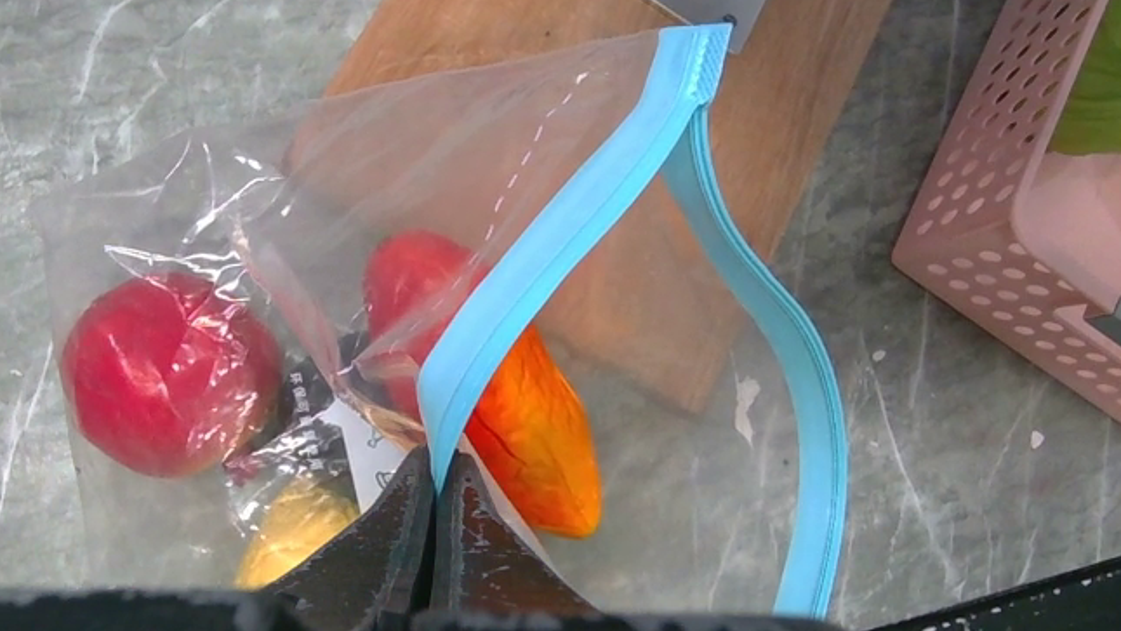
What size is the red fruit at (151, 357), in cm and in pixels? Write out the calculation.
Physical size ≈ 7.0 cm
Edges: (95, 301), (240, 446)
Size in the image = √((240 − 95)² + (446 − 301)²) = 205 px
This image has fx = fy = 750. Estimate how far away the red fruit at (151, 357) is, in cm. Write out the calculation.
Depth = focal length × physical size / size in the image = 750 × 7.0 / 205 = 25.6 cm
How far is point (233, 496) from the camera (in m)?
0.296
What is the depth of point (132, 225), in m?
0.316
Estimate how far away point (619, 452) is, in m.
0.353
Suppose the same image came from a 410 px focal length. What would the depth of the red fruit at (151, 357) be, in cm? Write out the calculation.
Depth = focal length × physical size / size in the image = 410 × 7.0 / 205 = 14.0 cm
